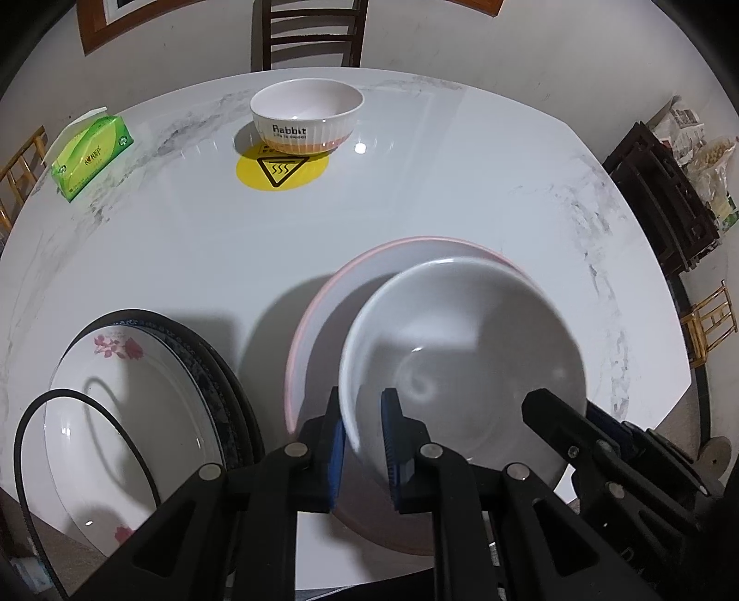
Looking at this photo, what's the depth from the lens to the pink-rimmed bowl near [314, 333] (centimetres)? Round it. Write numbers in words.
eleven centimetres
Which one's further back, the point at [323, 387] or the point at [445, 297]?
the point at [445, 297]
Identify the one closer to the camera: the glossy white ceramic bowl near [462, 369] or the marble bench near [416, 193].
the glossy white ceramic bowl
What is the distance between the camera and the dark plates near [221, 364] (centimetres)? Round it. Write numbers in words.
sixteen centimetres
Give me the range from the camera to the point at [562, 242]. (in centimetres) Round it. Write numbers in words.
twenty-seven centimetres
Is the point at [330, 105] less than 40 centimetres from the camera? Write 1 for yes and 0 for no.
1
